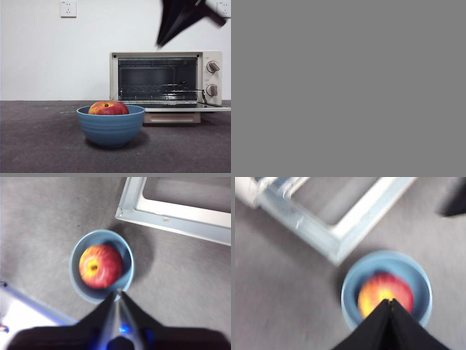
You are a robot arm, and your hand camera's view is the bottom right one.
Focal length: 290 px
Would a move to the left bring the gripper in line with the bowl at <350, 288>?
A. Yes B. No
A
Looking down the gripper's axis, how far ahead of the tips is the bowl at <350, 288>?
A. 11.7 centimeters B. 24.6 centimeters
B
